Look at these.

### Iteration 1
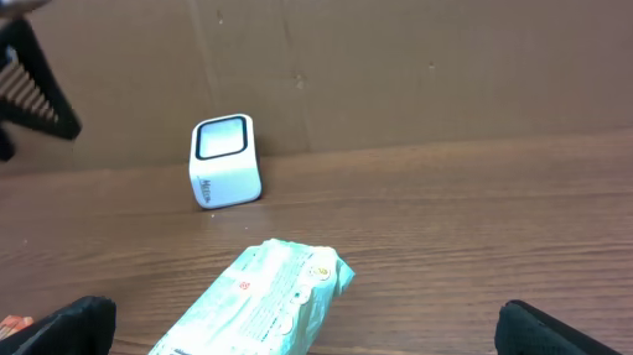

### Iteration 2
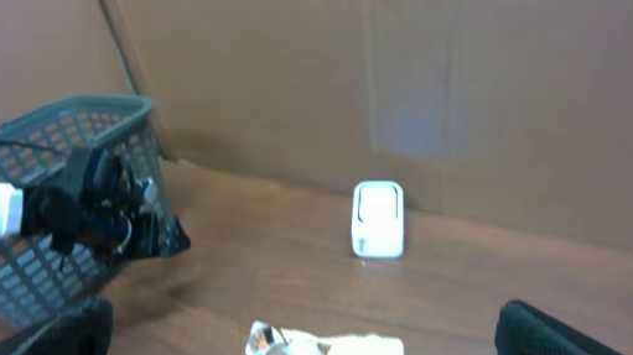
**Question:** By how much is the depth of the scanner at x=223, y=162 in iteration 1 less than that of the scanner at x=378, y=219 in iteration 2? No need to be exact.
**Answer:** 20 cm

